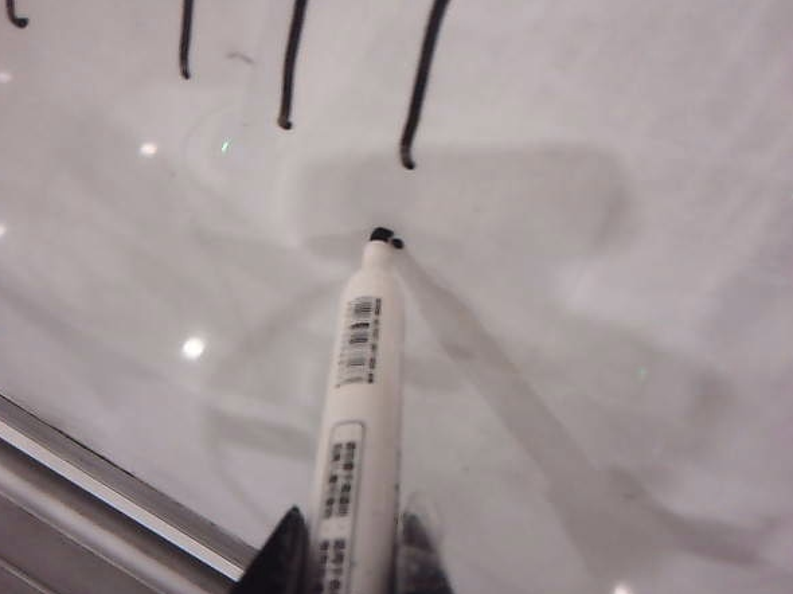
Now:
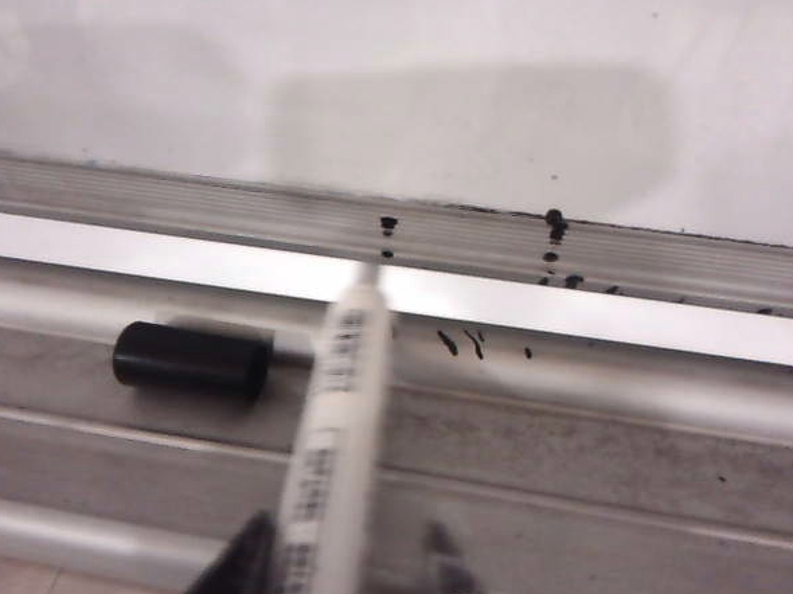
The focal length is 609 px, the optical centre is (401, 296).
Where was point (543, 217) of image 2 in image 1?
out of view
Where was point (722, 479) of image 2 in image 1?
out of view
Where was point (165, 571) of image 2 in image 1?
out of view
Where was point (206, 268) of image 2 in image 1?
out of view
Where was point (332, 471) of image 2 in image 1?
moved
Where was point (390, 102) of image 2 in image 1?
out of view
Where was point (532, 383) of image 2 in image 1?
out of view
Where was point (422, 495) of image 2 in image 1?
out of view
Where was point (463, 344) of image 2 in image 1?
out of view
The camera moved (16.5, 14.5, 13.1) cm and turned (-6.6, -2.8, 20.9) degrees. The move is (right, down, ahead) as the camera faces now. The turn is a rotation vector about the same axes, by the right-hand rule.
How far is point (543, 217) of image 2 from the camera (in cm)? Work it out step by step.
In image 1: out of view, so can't triangulate
Estimated depth ≈ 13.9 cm
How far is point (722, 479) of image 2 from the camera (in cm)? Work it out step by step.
In image 1: out of view, so can't triangulate
Estimated depth ≈ 13.4 cm
